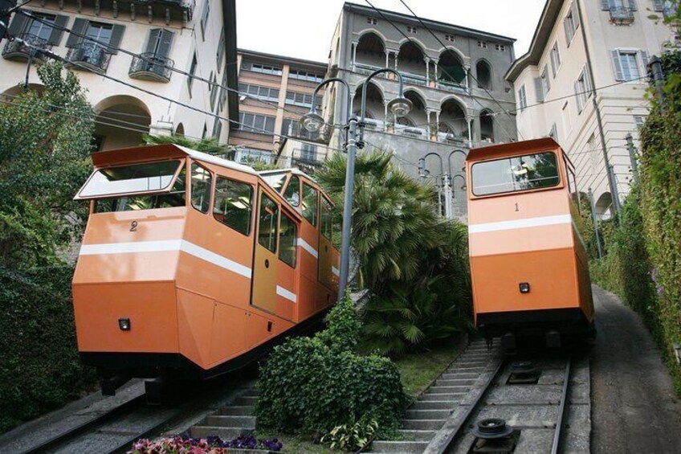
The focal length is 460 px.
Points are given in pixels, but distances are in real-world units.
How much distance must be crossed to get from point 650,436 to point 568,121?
23.1 m

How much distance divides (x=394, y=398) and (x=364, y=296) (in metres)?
6.22

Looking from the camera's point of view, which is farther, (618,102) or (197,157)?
(618,102)

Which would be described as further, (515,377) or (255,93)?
(255,93)

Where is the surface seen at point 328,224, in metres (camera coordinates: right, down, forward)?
(-0.29, -0.06, 11.49)

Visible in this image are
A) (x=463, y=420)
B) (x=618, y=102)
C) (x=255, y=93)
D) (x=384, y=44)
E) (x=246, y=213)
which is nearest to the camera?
(x=463, y=420)

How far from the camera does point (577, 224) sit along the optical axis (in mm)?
8781

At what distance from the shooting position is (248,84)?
4197 centimetres

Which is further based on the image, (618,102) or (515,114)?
(515,114)

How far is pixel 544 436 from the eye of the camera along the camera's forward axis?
531 centimetres

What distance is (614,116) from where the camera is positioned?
20.1 m

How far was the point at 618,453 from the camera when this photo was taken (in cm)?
485

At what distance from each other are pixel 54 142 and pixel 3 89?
7.76 m

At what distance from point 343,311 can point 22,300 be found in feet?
17.4

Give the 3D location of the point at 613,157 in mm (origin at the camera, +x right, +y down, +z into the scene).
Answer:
(11547, -2950, 19609)

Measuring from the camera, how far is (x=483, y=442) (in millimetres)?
5406

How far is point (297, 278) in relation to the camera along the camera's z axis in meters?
9.09

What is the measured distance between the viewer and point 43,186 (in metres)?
9.23

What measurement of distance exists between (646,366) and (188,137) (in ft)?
54.7

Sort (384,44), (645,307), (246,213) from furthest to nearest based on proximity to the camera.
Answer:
1. (384,44)
2. (645,307)
3. (246,213)

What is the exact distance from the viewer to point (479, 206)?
8422mm

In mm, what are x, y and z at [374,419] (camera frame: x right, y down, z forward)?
(434, 2443, 5910)

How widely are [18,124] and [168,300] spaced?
21.3 feet
